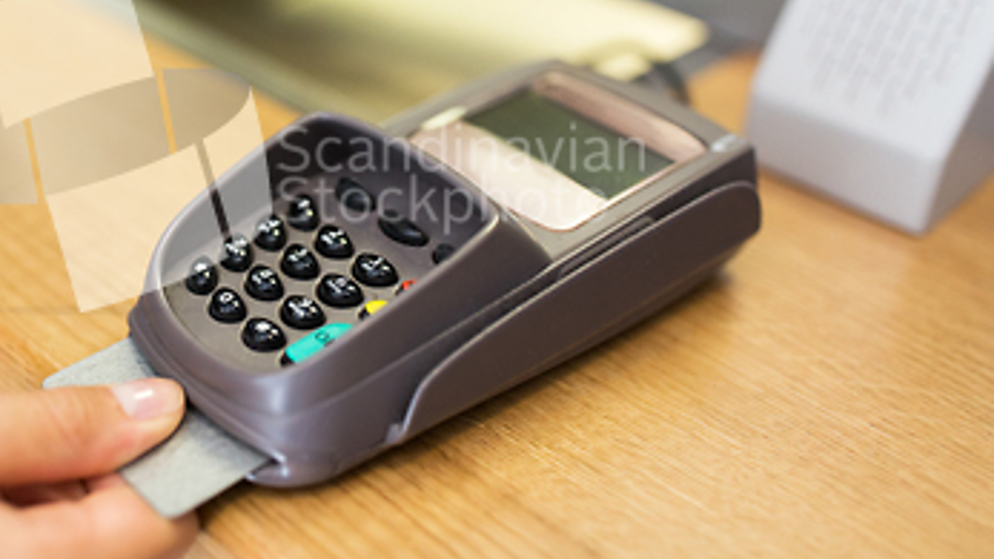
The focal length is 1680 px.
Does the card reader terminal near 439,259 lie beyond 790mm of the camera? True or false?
false
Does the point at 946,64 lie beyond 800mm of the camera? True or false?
false
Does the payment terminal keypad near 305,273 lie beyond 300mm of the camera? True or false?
true
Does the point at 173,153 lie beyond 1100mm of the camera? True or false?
false
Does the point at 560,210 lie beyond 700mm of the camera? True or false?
false
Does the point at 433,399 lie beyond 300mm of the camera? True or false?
true
